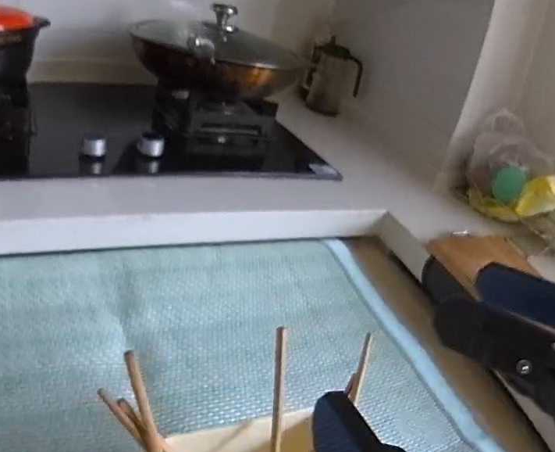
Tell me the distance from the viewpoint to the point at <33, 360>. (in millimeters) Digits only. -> 414
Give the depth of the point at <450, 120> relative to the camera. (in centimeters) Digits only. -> 94.4
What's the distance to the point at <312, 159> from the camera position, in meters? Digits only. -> 0.884
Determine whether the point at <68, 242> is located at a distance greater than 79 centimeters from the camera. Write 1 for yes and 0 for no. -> 0
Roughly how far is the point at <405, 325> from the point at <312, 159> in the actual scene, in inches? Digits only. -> 14.1
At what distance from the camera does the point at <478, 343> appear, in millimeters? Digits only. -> 150
